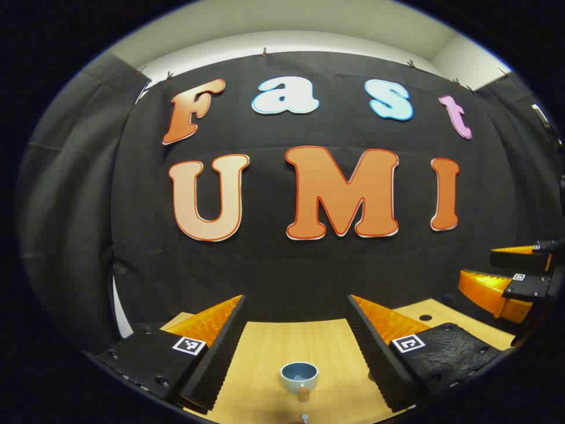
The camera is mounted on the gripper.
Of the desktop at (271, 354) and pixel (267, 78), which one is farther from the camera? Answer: Pixel (267, 78).
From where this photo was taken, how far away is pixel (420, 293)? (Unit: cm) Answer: 48.6 centimetres.
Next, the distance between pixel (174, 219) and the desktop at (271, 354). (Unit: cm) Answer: 58.1 centimetres.
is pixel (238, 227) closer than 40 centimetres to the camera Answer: No.
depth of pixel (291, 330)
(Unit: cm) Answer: 55.1 centimetres.
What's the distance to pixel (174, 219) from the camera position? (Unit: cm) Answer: 56.3 centimetres.
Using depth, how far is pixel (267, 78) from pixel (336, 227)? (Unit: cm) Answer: 64.4 centimetres.
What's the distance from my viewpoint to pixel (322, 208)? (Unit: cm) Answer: 51.9 centimetres.
